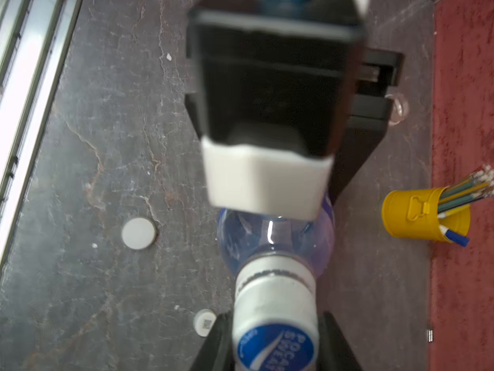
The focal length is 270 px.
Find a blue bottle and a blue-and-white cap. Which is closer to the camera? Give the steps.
Blue bottle: pixel (250, 234), depth ≈ 11.5 cm
Blue-and-white cap: pixel (274, 333), depth ≈ 8.0 cm
Depths: 8.0 < 11.5
Answer: blue-and-white cap
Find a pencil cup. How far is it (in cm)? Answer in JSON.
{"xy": [409, 208], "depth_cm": 48.3}
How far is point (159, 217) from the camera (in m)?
0.359
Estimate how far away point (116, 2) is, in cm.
36.0
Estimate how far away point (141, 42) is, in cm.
37.0
